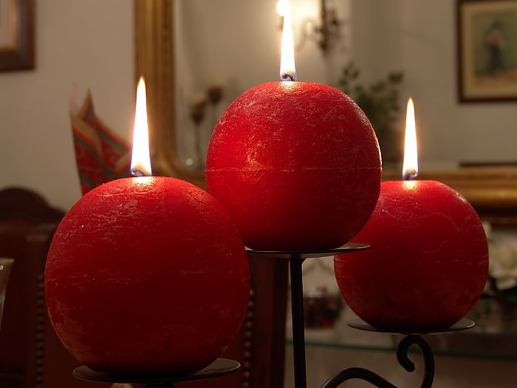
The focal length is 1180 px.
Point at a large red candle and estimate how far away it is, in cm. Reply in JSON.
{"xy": [147, 278], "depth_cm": 57.6}
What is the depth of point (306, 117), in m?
0.62
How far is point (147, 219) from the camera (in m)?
0.58
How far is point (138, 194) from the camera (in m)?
0.59
